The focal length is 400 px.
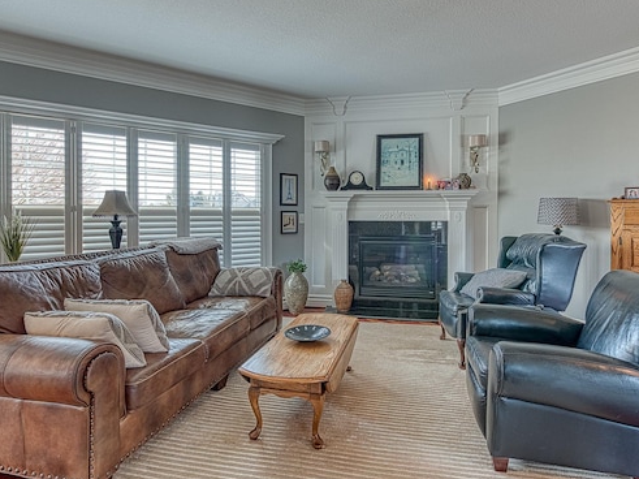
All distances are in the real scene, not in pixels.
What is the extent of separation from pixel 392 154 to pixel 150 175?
292 cm

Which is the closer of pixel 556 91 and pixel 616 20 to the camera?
pixel 616 20

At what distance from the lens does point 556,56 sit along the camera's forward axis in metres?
3.78

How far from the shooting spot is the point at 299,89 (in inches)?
192

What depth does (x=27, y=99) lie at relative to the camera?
3559 mm

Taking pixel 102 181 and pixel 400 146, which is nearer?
pixel 102 181

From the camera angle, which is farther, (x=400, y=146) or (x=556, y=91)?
(x=400, y=146)

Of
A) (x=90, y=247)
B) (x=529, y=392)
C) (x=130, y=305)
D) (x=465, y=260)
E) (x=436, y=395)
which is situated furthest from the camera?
(x=465, y=260)

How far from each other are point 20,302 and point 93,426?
2.82 ft

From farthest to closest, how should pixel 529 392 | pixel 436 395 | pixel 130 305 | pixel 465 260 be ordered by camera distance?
pixel 465 260 > pixel 436 395 > pixel 130 305 > pixel 529 392

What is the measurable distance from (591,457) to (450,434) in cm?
71

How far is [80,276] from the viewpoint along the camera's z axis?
2.63 m

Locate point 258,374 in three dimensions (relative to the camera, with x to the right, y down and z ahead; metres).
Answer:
(-0.32, 0.70, 2.17)

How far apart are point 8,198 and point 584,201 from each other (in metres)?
5.55

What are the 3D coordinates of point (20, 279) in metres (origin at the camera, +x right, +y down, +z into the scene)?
(-1.63, 0.21, 2.24)

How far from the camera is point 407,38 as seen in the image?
11.0 ft

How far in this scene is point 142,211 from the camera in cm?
430

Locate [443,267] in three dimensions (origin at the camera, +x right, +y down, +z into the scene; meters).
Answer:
(1.54, 0.34, 5.02)

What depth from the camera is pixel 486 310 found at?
8.63 ft

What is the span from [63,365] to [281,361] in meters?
1.06

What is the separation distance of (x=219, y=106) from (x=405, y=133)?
7.73 feet

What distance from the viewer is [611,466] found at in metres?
1.86

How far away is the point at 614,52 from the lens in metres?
3.66
